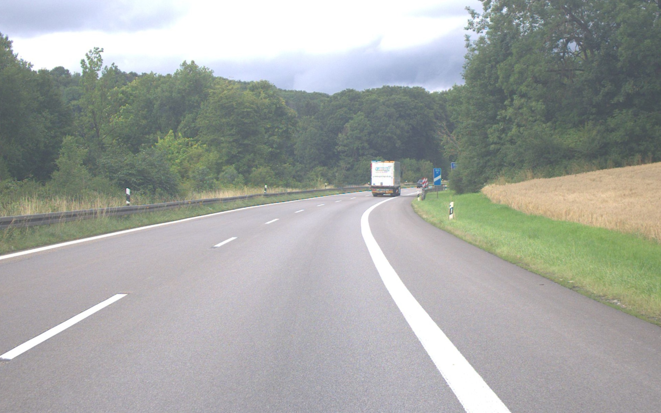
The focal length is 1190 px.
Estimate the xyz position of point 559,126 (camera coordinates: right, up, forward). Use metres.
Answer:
(15.29, 5.32, 79.55)

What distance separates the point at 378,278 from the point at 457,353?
8.59 meters

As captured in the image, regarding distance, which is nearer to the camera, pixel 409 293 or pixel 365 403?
pixel 365 403

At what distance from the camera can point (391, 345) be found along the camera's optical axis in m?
11.6

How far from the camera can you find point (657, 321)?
45.0ft

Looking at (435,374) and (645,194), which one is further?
(645,194)

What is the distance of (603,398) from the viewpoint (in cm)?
867

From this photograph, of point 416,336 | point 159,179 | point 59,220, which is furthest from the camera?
point 159,179

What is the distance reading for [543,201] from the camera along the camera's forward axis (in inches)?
2223

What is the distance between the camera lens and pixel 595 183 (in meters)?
65.8

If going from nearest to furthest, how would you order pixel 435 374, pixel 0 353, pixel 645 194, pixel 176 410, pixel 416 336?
1. pixel 176 410
2. pixel 435 374
3. pixel 0 353
4. pixel 416 336
5. pixel 645 194

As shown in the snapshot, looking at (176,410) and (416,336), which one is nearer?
(176,410)

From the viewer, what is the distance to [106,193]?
4558 centimetres

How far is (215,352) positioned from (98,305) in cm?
428

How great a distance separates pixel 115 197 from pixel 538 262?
1021 inches

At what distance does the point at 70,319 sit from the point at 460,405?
610 cm

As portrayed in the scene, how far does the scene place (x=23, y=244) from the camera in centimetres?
2659

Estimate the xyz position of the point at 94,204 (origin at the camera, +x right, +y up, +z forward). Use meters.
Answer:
(-7.85, 0.06, 39.59)

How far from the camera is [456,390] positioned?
904 centimetres

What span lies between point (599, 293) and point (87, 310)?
24.3 feet

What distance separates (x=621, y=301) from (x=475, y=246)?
13172 millimetres

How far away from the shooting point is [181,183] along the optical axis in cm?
6193

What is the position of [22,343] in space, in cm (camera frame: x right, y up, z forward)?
(-294, -130, 1136)
